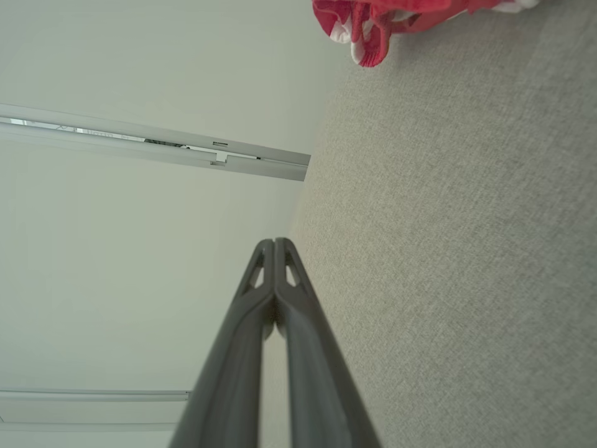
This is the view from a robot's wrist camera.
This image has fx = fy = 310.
From the lens, the surface at [50, 33] is about 53.2 cm away.
The distance between the lens and the surface at [211, 28] is 59.7 cm.
The distance between the camera and the surface at [496, 54] comes out to 16.9 cm.
distance from the surface at [130, 18] to the surface at [496, 54] is roughly 65.6 cm
Of the surface at [13, 389] and the surface at [130, 18], the camera is closer to the surface at [130, 18].
Looking at the surface at [119, 429] and the surface at [548, 313], what sits nearer the lens is the surface at [548, 313].
Measured point to point, the surface at [50, 33] and the surface at [13, 389] are 120.7 cm apart.
